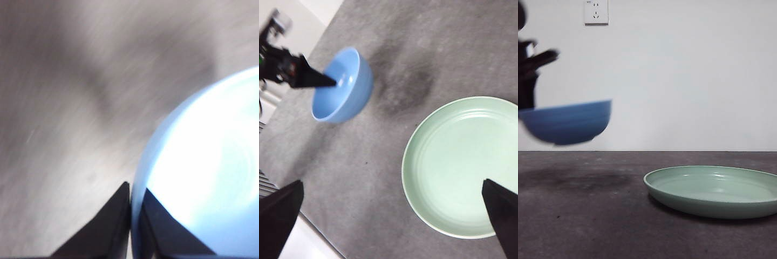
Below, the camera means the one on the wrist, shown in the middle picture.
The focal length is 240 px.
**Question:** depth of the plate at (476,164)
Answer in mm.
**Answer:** Looks like 339 mm.

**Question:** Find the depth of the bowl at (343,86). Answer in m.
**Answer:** It's about 0.459 m away.

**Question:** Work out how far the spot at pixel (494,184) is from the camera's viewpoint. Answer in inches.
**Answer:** Around 4.4 in.

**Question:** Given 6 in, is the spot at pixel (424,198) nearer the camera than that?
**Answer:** no

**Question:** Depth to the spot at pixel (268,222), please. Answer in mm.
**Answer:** 95 mm, roughly.

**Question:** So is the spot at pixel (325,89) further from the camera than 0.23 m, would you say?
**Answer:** yes

